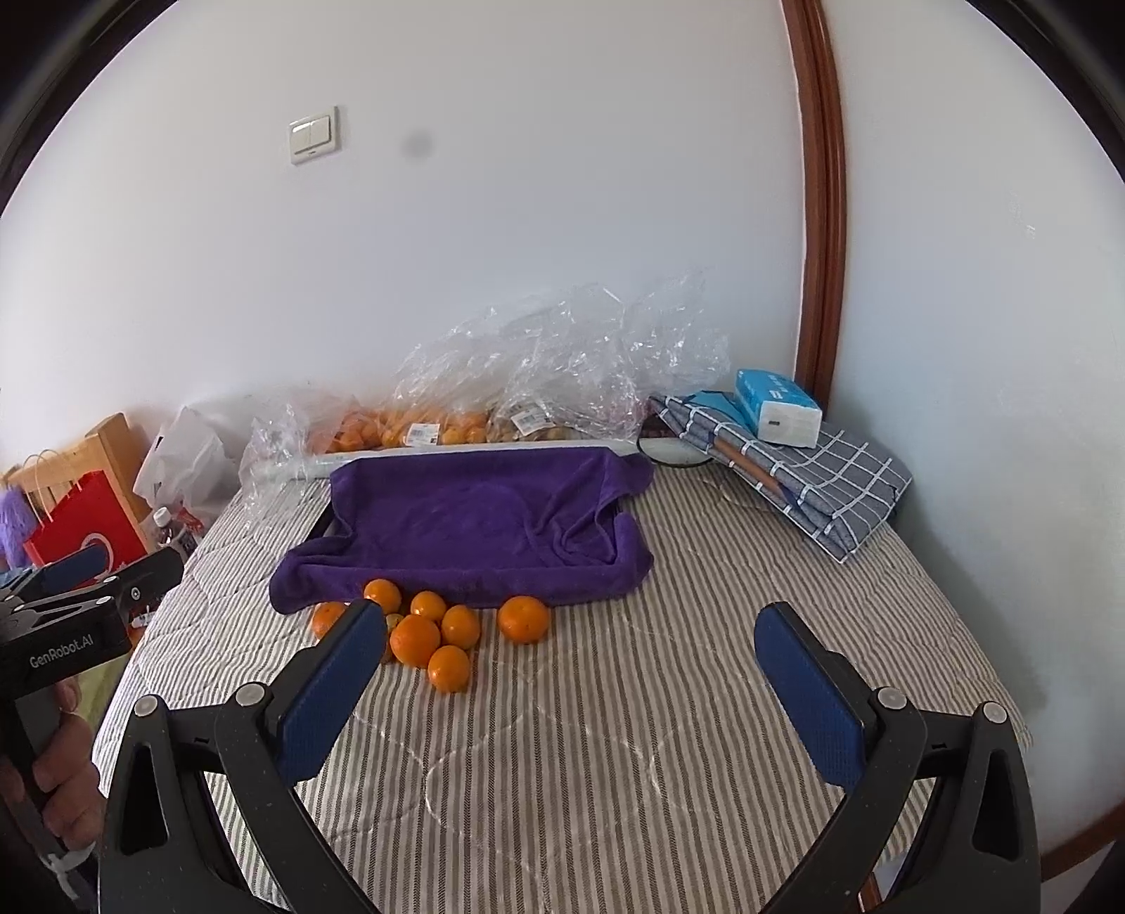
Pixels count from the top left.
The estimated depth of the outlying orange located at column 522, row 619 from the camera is 12.8 inches.
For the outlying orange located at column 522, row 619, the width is 1.7 inches.
